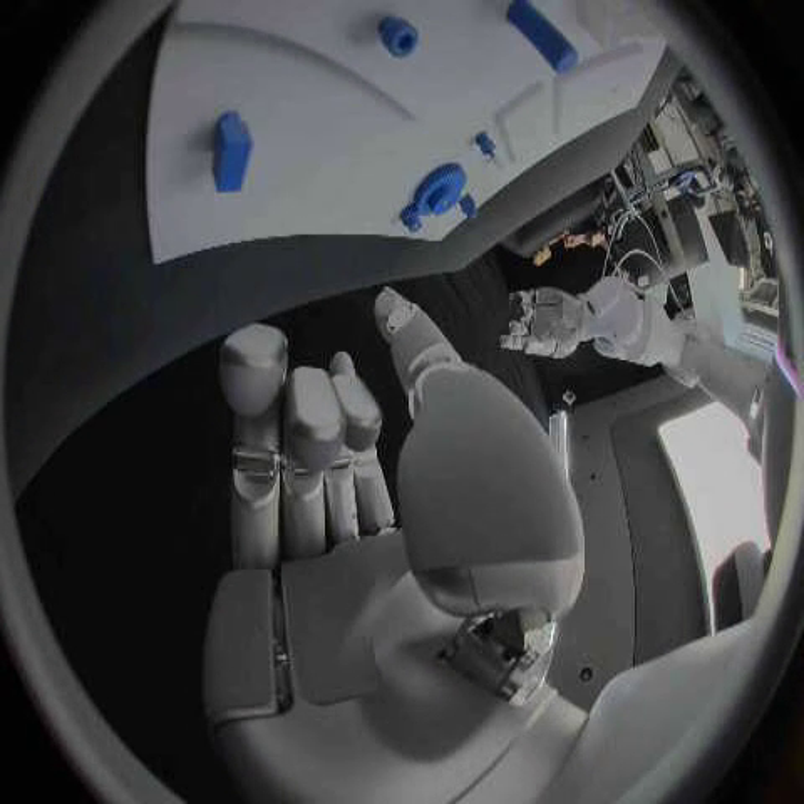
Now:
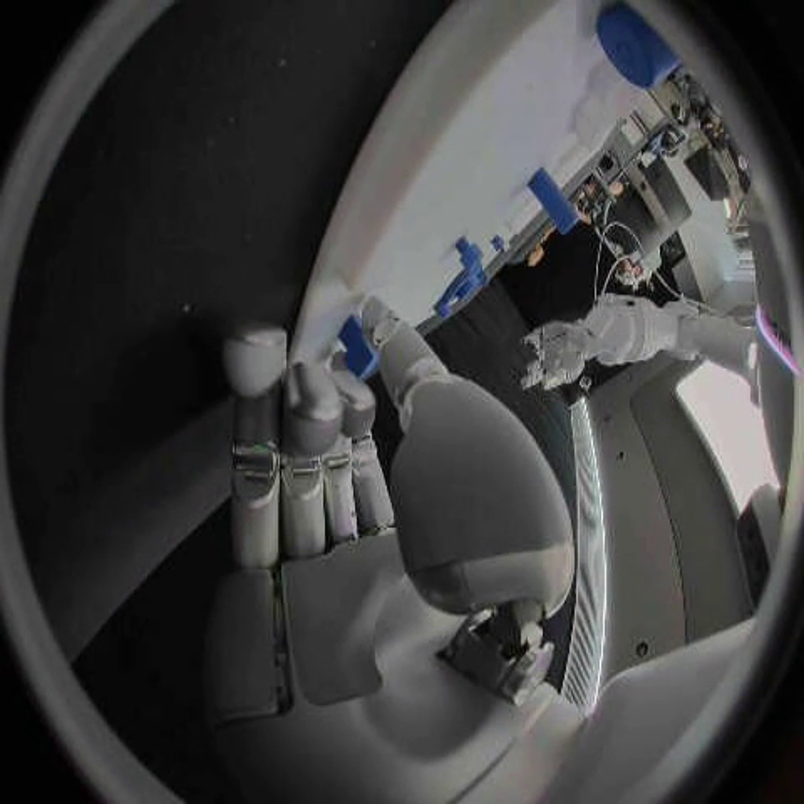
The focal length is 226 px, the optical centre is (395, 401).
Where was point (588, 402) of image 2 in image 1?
[569, 418]
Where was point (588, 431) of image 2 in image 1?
[564, 446]
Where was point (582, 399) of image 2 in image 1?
[562, 412]
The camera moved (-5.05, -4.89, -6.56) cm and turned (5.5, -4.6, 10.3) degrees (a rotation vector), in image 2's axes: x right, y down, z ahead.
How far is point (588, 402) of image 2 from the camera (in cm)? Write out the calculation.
Match in image 1: (569, 418)
Lens distortion: too large to triangulate
Depth by eye ≈ 223.2 cm
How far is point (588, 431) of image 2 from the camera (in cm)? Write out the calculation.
Match in image 1: (564, 446)
Lens distortion: too large to triangulate
Depth by eye ≈ 193.8 cm
